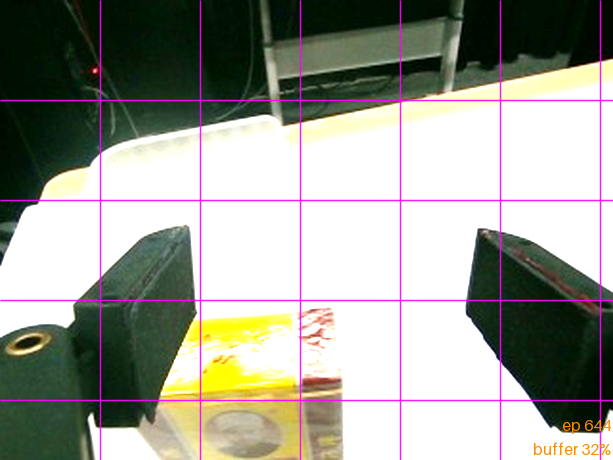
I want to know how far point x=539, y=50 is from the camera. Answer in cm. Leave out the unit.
197.6

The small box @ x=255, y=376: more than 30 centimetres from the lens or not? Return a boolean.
false

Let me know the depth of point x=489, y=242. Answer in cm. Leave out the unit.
9.4

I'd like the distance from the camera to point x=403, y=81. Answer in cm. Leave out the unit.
189.1

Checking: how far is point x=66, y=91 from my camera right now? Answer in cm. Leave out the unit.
123.1

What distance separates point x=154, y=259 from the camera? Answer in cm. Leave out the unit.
8.1

